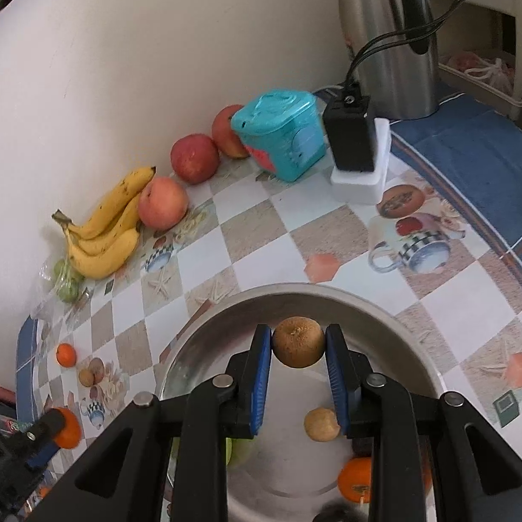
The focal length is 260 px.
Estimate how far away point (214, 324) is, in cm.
20.6
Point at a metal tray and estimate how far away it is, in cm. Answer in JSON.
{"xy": [283, 474], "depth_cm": 15.8}
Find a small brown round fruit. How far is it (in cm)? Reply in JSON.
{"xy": [297, 336], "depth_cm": 11.1}
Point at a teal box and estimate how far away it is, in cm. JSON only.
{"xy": [278, 127], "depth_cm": 22.8}
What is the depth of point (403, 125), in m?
0.288
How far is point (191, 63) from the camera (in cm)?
28.0
